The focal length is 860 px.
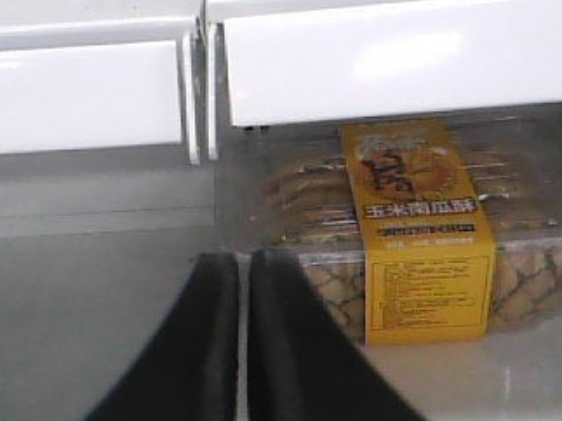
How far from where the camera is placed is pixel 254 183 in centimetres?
56.7

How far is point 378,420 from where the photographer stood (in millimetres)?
80

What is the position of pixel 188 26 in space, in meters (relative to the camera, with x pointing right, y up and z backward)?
(-0.026, 0.051, -0.236)

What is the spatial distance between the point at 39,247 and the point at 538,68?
51.9 cm

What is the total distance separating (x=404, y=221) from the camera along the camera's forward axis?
1.669 ft

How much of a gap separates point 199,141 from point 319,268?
284mm

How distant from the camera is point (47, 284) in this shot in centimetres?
63.2

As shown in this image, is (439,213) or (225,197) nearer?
(439,213)

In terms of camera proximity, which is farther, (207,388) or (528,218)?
(528,218)

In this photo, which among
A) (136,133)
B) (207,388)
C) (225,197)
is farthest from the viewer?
(225,197)

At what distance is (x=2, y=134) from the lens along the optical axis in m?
0.240

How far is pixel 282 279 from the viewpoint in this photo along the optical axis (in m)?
0.108

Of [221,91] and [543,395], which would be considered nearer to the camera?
[221,91]

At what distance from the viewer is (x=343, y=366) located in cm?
8.9

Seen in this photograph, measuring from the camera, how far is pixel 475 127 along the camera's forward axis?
0.608m

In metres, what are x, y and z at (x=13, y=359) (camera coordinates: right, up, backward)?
(-0.174, -0.096, -0.573)

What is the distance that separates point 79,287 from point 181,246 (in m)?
0.083

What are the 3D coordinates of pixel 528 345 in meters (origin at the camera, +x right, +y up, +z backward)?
(0.150, -0.081, -0.554)

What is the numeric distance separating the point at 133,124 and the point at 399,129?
0.388 meters

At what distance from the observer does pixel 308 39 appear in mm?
220

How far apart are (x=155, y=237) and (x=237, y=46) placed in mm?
463

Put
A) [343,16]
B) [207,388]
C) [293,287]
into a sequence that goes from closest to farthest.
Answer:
1. [207,388]
2. [293,287]
3. [343,16]
